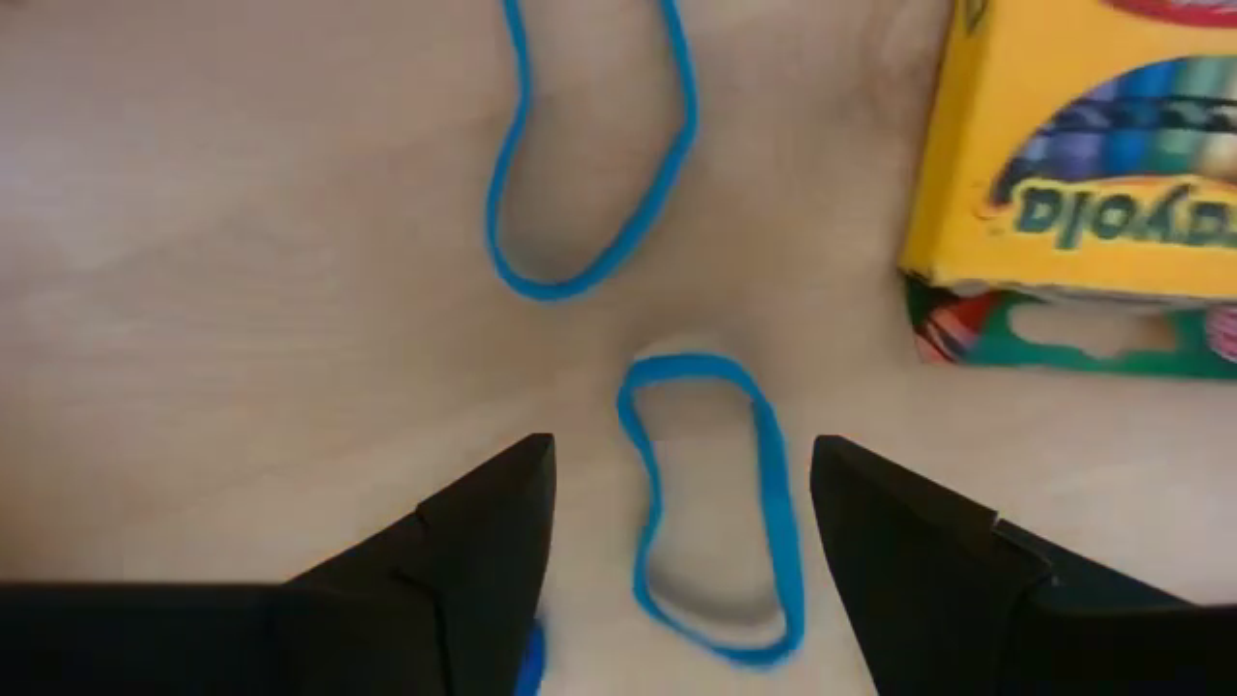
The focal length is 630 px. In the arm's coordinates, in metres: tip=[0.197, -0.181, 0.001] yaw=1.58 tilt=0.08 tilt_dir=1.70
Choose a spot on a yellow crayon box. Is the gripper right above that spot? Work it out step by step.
Yellow crayon box: pixel (1093, 165)
Spot straight below the gripper: (678, 451)
Offset right in the picture ≈ 0.061 m
Offset up in the picture ≈ 0.049 m
Picture right, in the arm's axes = (cos(yaw), sin(yaw)) = (cos(1.58), sin(1.58)) = (-0.009, 1.000)
Picture up, in the arm's axes = (-sin(yaw), cos(yaw)) = (-1.000, -0.009)
Move = offset right × picture right + offset up × picture up = 0.061 × (-0.009, 1.000) + 0.049 × (-1.000, -0.009) = (-0.050, 0.061) m
Goal = tip + move = (0.197, -0.181) + (-0.050, 0.061) = (0.147, -0.120) m
Distance to move = √((-0.050)² + 0.061²) = 0.079 m
Lined up (within 0.02 m)? 0.079 ≥ 0.02, so no
